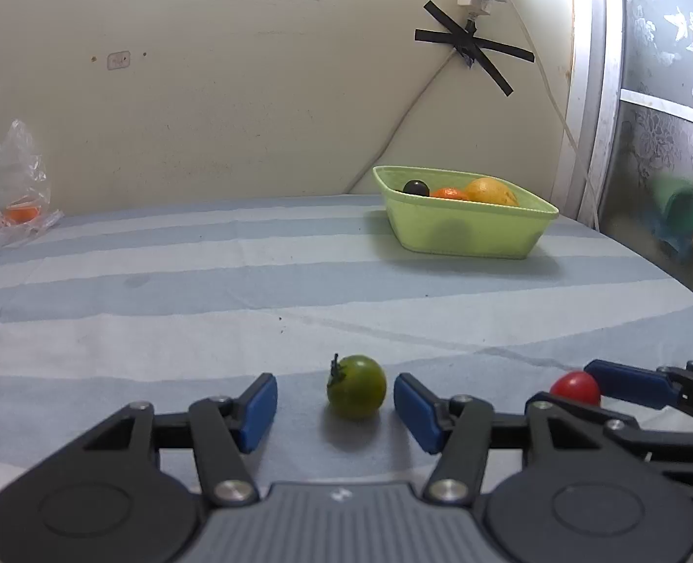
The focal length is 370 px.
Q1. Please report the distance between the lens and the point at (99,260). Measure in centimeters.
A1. 28.0 cm or so.

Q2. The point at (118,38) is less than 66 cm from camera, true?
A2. yes

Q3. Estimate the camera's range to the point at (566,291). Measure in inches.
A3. I'd estimate 10.7 in.

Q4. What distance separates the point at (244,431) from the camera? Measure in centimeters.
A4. It's roughly 9.4 cm from the lens.

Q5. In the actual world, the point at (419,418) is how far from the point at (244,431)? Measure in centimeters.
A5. Around 5.6 cm, point to point.

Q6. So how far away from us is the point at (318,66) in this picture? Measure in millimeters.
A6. Roughly 432 mm from the viewpoint.

